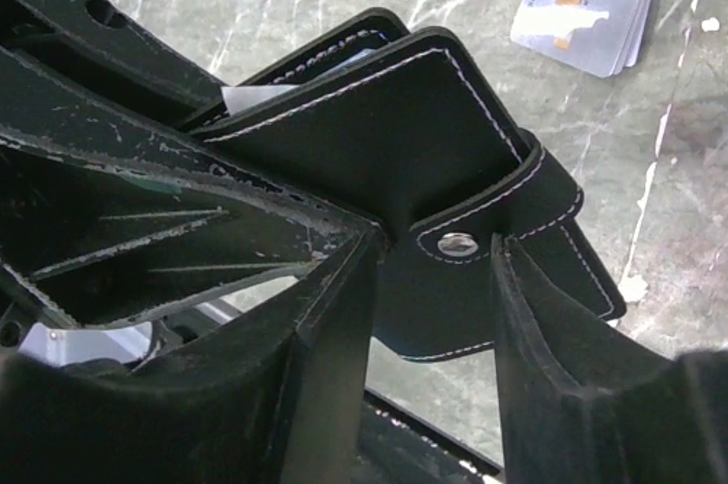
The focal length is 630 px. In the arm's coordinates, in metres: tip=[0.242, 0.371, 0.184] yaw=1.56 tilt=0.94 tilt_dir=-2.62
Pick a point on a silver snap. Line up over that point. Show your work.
Silver snap: pixel (457, 244)
Where the gripper would land: (433, 242)
Offset right in the image ≈ 0.003 m
Offset up in the image ≈ 0.000 m
Image right, in the arm's axes = (cos(yaw), sin(yaw)) = (cos(1.56), sin(1.56)) = (0.011, 1.000)
Image up, in the arm's axes = (-sin(yaw), cos(yaw)) = (-1.000, 0.011)
Move = offset right × image right + offset up × image up = 0.003 × (0.011, 1.000) + 0.000 × (-1.000, 0.011) = (0.000, 0.003) m
Target = tip + move = (0.242, 0.371) + (0.000, 0.003) = (0.242, 0.374) m
Distance to move = √(0.000² + 0.003²) = 0.003 m
Already lined up (within 0.02 m)? 0.003 < 0.02, so yes
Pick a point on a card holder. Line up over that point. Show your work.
Card holder: pixel (431, 164)
Where the gripper would land: (433, 242)
Offset right in the image ≈ 0.005 m
Offset up in the image ≈ 0.020 m
Image right, in the arm's axes = (cos(yaw), sin(yaw)) = (cos(1.56), sin(1.56)) = (0.011, 1.000)
Image up, in the arm's axes = (-sin(yaw), cos(yaw)) = (-1.000, 0.011)
Move = offset right × image right + offset up × image up = 0.005 × (0.011, 1.000) + 0.020 × (-1.000, 0.011) = (-0.020, 0.005) m
Target = tip + move = (0.242, 0.371) + (-0.020, 0.005) = (0.222, 0.376) m
Distance to move = √((-0.020)² + 0.005²) = 0.021 m
Already lined up (within 0.02 m)? 0.021 ≥ 0.02, so no
